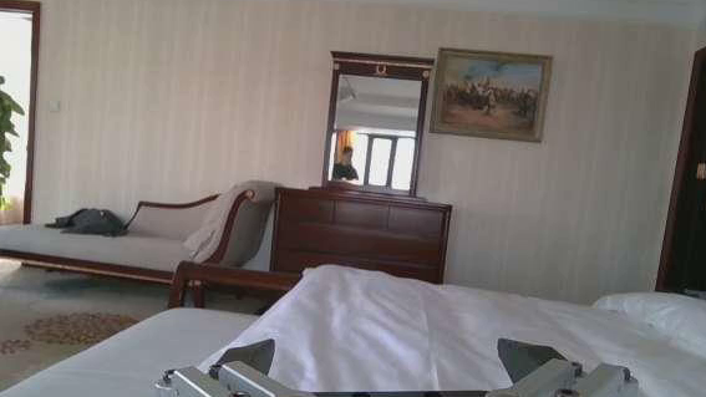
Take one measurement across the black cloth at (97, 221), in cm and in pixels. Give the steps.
Actual span ≈ 49.6 cm
Opposite edges: (55, 219), (122, 223)
Span in pixels = √((122 - 55)² + (223 - 219)²) = 67 px
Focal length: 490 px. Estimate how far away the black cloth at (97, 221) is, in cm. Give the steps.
Depth = focal length · actual span / span in pixels = 490 · 49.6 / 67 = 362.7 cm
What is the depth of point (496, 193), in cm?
358.1
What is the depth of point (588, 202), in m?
3.529
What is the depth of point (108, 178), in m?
3.827
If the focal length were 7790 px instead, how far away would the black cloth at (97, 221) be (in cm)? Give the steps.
Depth = focal length · actual span / span in pixels = 7790 · 49.6 / 67 = 5766.9 cm
